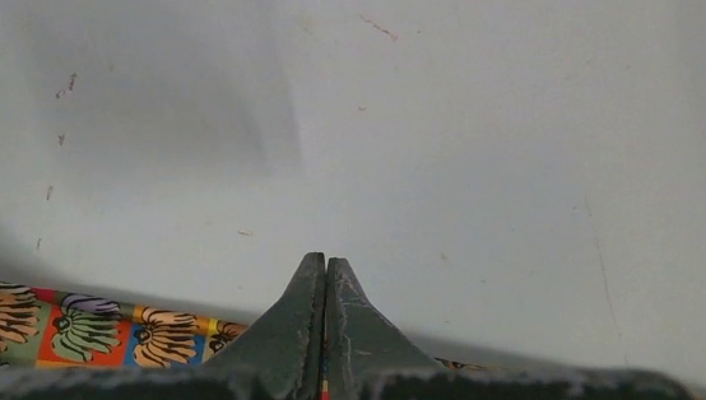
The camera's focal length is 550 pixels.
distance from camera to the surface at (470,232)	0.200 m.
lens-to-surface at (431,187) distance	0.193 m.
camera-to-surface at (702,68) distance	0.233 m.
